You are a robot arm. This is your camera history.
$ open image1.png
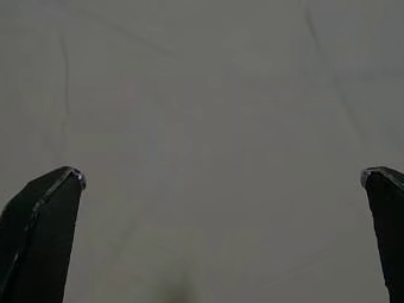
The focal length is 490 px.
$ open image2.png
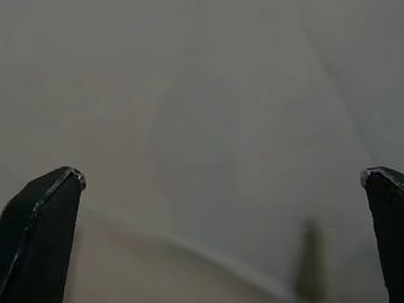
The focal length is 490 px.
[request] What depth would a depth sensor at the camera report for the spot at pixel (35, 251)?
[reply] 8.1 cm
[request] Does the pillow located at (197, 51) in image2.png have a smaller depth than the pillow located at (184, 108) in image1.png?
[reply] yes
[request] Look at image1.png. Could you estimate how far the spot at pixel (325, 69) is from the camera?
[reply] 33.6 cm
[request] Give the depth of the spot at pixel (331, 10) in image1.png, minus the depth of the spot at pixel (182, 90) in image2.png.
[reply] 20.2 cm
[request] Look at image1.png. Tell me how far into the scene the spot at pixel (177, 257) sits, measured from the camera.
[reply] 25.8 cm
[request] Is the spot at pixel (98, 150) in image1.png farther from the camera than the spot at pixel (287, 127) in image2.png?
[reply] yes
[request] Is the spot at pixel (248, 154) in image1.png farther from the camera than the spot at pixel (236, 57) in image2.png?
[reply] yes
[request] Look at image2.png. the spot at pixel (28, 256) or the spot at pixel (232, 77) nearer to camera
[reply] the spot at pixel (28, 256)
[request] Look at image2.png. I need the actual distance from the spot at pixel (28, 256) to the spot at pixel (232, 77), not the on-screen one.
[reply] 11.2 cm
